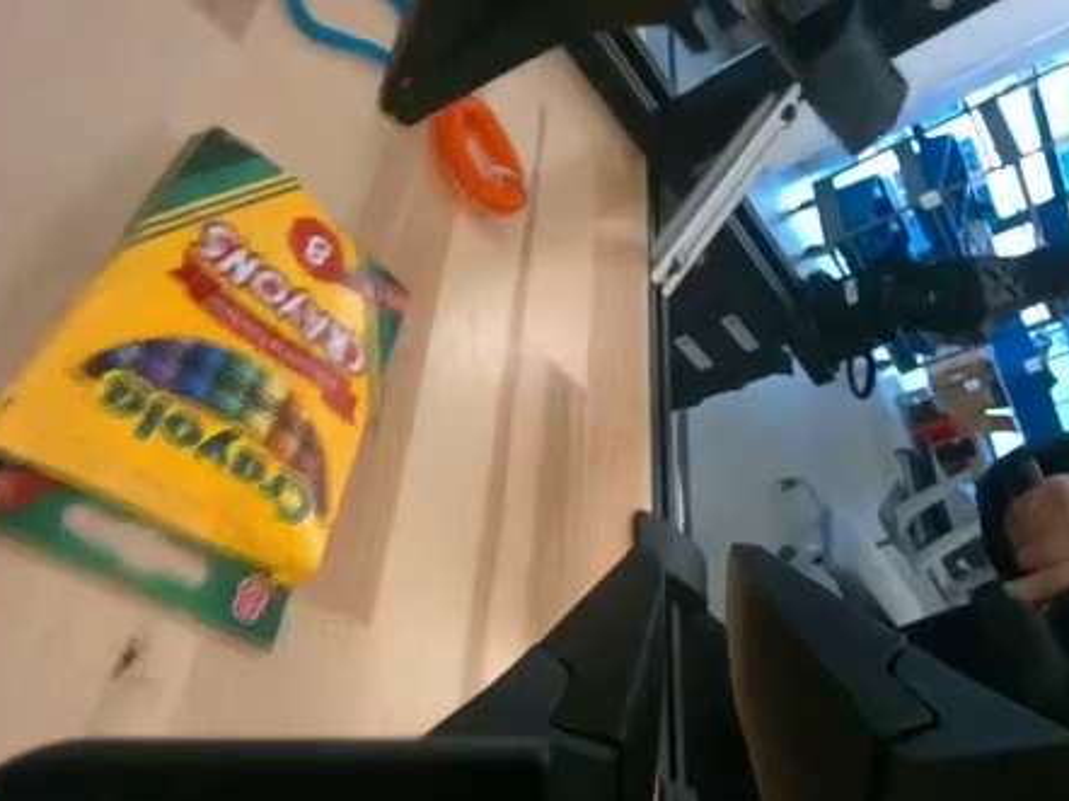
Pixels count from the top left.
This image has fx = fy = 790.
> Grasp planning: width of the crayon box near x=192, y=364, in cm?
7.1 cm
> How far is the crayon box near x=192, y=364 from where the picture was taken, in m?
0.171 m
